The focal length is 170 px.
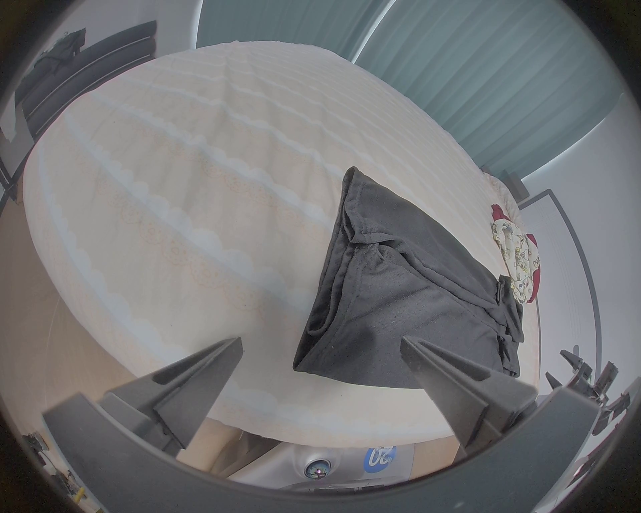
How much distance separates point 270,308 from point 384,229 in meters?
0.129

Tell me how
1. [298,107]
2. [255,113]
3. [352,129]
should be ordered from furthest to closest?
[352,129] → [298,107] → [255,113]

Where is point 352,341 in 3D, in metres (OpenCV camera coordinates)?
(0.024, 0.063, 0.118)

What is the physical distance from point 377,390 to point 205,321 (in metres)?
0.144

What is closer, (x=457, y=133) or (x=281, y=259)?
(x=281, y=259)

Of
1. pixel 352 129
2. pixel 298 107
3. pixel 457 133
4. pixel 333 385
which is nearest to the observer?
pixel 333 385

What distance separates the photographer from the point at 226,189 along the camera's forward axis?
134 mm

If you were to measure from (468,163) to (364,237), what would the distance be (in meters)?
1.086

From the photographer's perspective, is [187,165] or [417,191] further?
[417,191]

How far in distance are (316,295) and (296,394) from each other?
74 mm

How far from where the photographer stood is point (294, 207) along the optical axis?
15.4cm

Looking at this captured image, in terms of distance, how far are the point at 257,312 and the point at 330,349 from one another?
0.057m

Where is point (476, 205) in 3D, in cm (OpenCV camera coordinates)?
(50.8, -16.5, 43.1)

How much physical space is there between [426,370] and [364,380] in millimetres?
69

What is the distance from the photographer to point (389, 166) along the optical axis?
25.7 centimetres

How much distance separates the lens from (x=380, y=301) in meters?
0.139

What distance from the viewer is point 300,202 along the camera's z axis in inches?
6.24

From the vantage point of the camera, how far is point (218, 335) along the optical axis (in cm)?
9.7

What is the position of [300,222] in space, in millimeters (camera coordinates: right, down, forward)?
(-17, -30, 150)

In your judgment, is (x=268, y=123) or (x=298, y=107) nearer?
(x=268, y=123)

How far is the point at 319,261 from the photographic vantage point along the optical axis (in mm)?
144

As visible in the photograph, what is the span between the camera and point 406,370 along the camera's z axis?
13.1 cm

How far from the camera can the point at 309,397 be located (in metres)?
0.102
